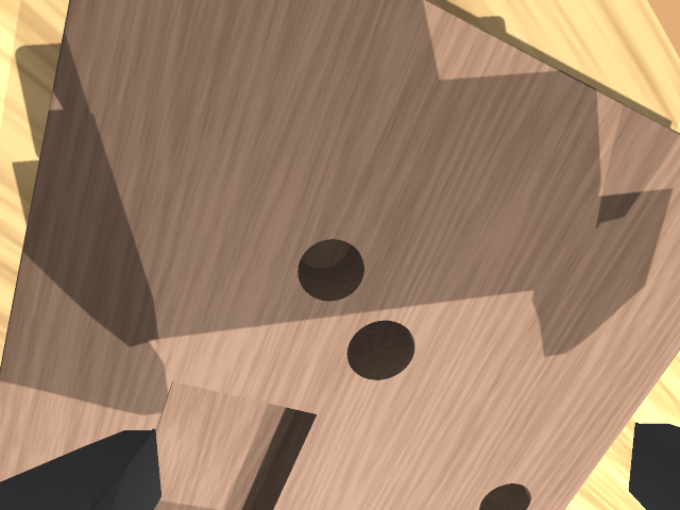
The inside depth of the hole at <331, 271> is 0.8 inches.
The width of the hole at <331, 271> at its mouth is 0.6 inches.
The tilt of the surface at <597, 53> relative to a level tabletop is 0 degrees.
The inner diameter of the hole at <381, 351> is 0.7 inches.
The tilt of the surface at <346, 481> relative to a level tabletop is 0 degrees.
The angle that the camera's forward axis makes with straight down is 22 degrees.
